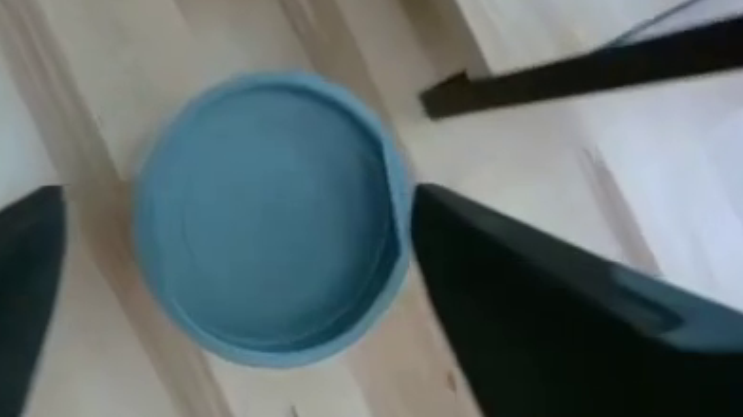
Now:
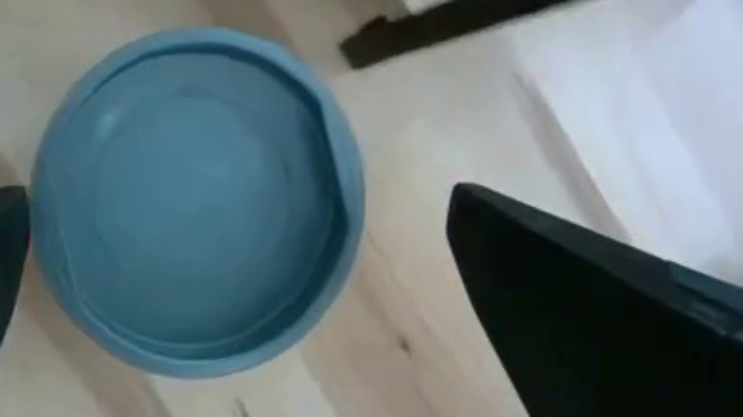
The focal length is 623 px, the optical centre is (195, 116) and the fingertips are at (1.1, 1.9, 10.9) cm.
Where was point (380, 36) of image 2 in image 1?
[456, 94]
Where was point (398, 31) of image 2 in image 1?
[479, 90]
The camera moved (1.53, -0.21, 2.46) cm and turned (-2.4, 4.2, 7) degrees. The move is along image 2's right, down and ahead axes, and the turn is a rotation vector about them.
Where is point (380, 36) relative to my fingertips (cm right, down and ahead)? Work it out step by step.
Same point in image 1: (456, 94)
Lens distortion: small, but the parallax is too slight for a reliable depth
Depth by eye ~ 18.7 cm
Right of the camera = (x - centre x) * depth / focal length = (380 - 195) * 18.7 / 623 = 5.6 cm
Down from the camera = (y - centre y) * depth / focal length = (36 - 116) * 18.7 / 623 = -2.4 cm
From the fingertips = (right, down, depth) - fingertips = (5.6, -2.4, 18.7) - (1.1, 1.9, 10.9) = (4.5, -4.3, 7.8) cm
Between the fingers? no
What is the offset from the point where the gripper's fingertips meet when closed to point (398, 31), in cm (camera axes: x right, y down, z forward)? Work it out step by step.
Same point in image 1: (479, 90)
Lens distortion: small
With the camera's turn undone = (479, 90) rotated by (2.4, -4.2, -7) degrees = (420, 34)
Disparity in x = 420 - 398 = 22 px
Pixels from centre = 420 - 195 = 225 px
Depth = (focal length * move right - pixels from centre * move ahead) / disparity = (623 * 1.53 - 225 * 2.46) / 22 = (953.19 - 553.5) / 22 = 399.69 / 22 = 18.2 cm
Right of the camera = (x - centre x) * depth / focal length = (398 - 195) * 18.2 / 623 = 5.9 cm
Down from the camera = (y - centre y) * depth / focal length = (31 - 116) * 18.2 / 623 = -2.5 cm
From the fingertips = (right, down, depth) - fingertips = (5.9, -2.5, 18.2) - (1.1, 1.9, 10.9) = (4.8, -4.4, 7.3) cm
Between the fingers? no
